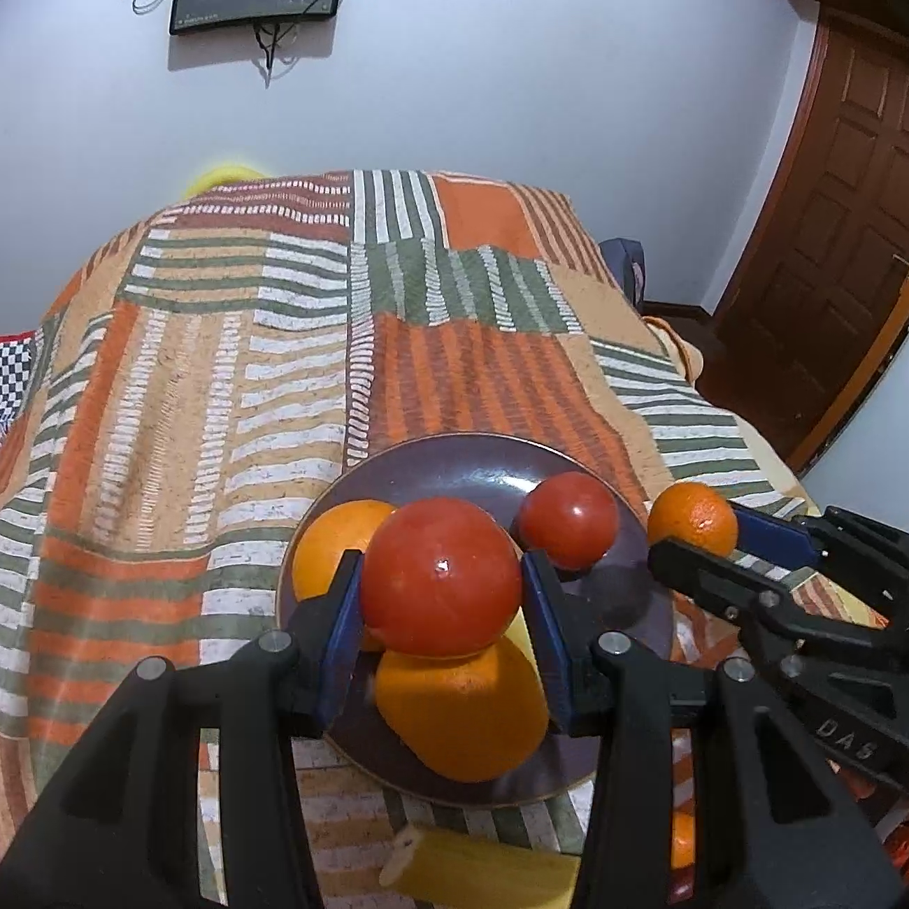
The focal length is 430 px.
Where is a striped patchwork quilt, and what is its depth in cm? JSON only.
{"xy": [269, 333], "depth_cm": 29.6}
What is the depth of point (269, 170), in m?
0.883
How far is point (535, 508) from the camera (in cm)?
20.0
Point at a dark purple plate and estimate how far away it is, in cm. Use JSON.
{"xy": [482, 468], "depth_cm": 24.1}
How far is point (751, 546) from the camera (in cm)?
13.9
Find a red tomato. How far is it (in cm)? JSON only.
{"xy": [440, 575], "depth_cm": 9.7}
